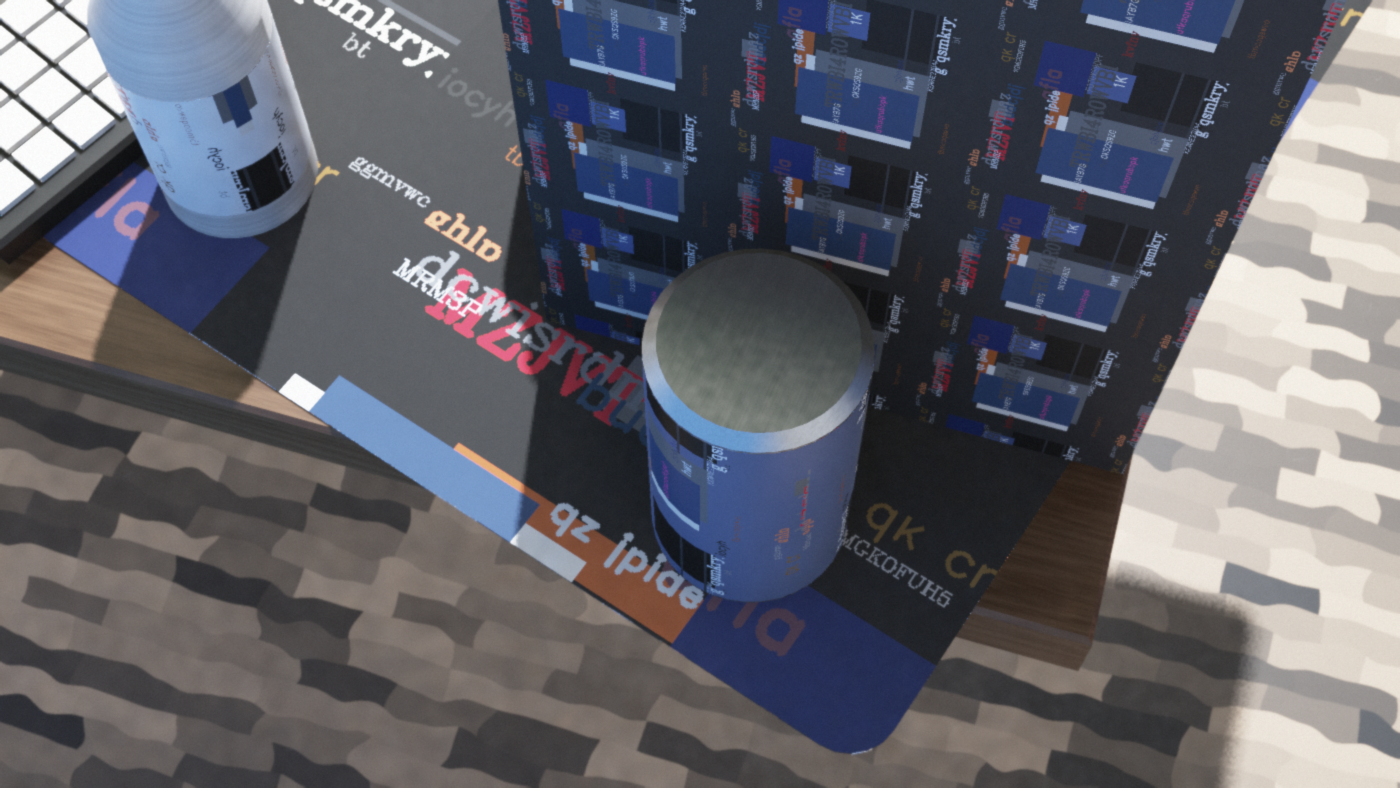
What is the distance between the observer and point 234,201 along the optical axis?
66.2 cm

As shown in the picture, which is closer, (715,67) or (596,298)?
(715,67)

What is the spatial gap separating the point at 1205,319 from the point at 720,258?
101.8 cm

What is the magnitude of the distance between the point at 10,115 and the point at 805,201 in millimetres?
321

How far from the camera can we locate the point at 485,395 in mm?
652

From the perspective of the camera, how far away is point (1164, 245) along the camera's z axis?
51.5 cm

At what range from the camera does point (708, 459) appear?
522mm

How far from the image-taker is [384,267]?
676 millimetres

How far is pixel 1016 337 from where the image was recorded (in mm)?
580

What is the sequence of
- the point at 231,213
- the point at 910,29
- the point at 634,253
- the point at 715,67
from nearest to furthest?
the point at 910,29 → the point at 715,67 → the point at 634,253 → the point at 231,213

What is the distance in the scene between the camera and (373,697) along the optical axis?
4.369ft

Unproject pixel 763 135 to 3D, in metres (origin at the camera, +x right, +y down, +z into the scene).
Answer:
(0.018, -0.073, 0.526)

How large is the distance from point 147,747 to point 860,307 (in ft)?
3.080

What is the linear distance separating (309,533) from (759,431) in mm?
938

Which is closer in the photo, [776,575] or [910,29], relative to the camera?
[910,29]

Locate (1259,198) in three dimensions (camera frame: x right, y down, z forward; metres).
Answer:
(0.460, -0.161, 1.526)

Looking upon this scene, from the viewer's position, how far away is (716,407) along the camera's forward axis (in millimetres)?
513
